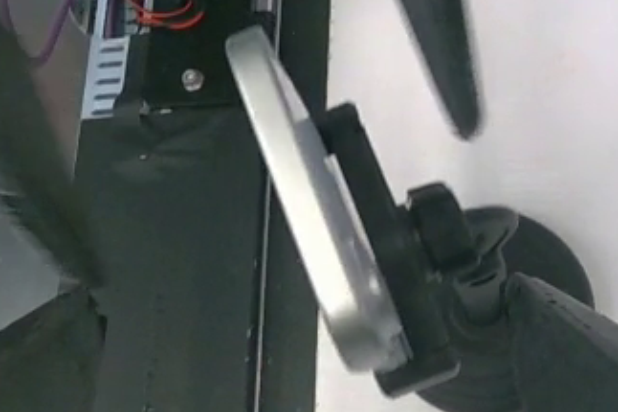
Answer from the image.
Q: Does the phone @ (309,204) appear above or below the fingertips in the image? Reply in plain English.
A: The phone @ (309,204) appears above the fingertips in the image.
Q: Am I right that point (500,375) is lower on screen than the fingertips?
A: Yes.
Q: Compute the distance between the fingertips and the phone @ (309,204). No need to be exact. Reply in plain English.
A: 1 inch, roughly.
